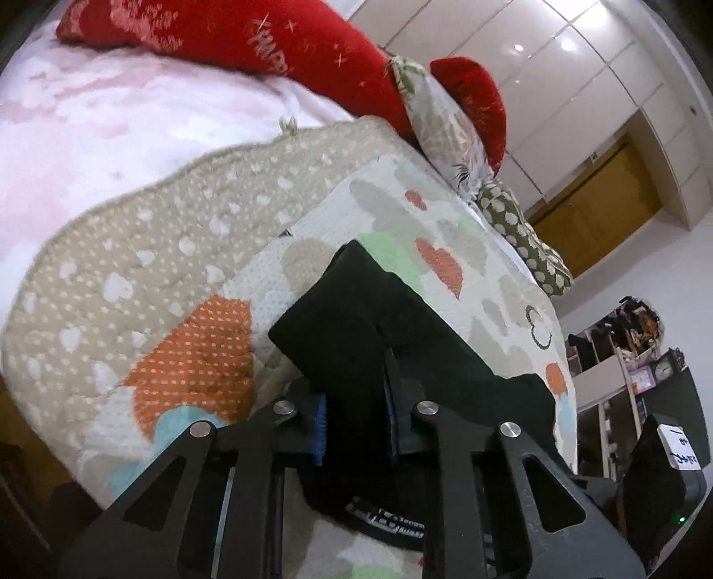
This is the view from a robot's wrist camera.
Prompt: From the camera, how far is the spot at (x=311, y=456)? (in cm)
Response: 6.5

Prompt: Which has the larger depth value, the spot at (x=542, y=238) or the spot at (x=330, y=152)?
Response: spot at (x=542, y=238)

Prompt: What's the length of the vector from the spot at (x=121, y=352) to the spot at (x=330, y=152)? (in cm)
Response: 33.2

Prompt: Is the spot at (x=411, y=133) more distant from the camera than 40 centimeters? Return a boolean.
Response: True

Prompt: I'd like the distance from the camera to the spot at (x=146, y=165). (in cm)
Response: 16.1

Prompt: Which object has the greater depth, the spot at (x=343, y=158) or the spot at (x=121, y=352)?
Response: spot at (x=343, y=158)

